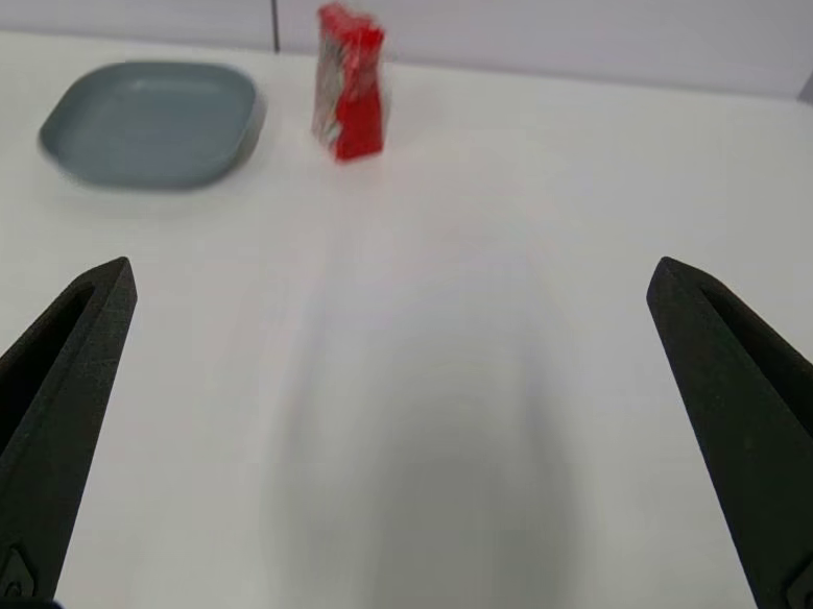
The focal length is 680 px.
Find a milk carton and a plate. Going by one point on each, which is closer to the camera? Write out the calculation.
Milk carton: at (347, 79), depth ≈ 39.7 cm
Plate: at (147, 123), depth ≈ 48.1 cm
Comparison: 39.7 < 48.1
Closer to the camera: milk carton
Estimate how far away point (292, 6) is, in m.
0.531
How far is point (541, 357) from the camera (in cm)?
33.3
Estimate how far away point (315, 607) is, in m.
0.248
